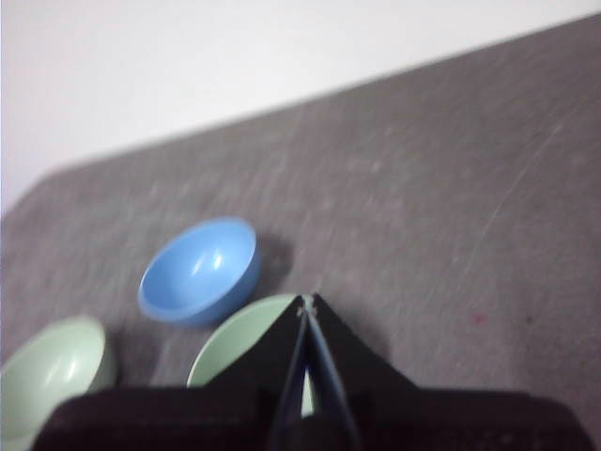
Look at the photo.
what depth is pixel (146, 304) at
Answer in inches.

17.2 in

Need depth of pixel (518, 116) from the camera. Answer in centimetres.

52.6 cm

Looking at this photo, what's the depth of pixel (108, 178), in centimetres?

85.1 cm

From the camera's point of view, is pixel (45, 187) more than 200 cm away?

no

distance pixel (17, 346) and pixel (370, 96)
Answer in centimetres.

63.1 cm

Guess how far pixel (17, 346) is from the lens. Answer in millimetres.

550 mm

